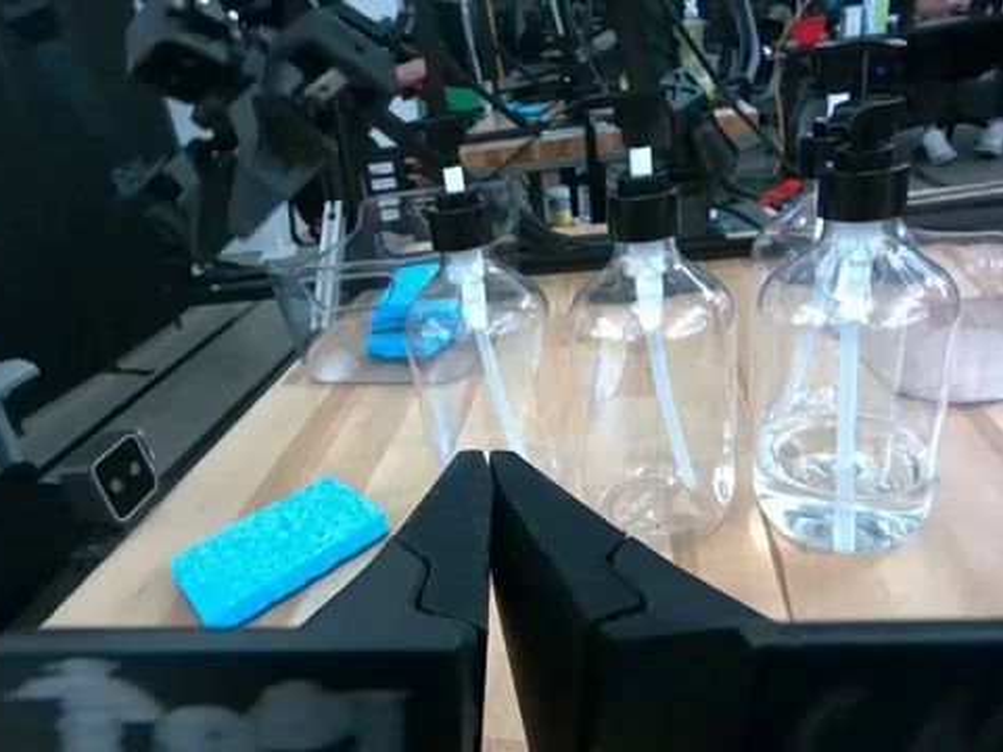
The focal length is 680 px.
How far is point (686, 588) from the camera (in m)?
0.065
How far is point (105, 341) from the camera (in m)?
2.758
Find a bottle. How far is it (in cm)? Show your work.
Pixel: (859, 303)
Opposite edges: (845, 552), (870, 96)
Apparent size = sqrt((870 - 845)^2 + (552 - 96)^2) = 457 px
Physical size ≈ 18.9 cm
Depth = focal length * physical size / apparent size = 680 * 18.9 / 457 = 28.1 cm
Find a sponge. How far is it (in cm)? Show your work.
Pixel: (287, 544)
Opposite edges: (188, 601), (367, 502)
Apparent size = sqrt((367 - 188)^2 + (601 - 502)^2) = 205 px
Physical size ≈ 10.2 cm
Depth = focal length * physical size / apparent size = 680 * 10.2 / 205 = 33.8 cm
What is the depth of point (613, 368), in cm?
27.7
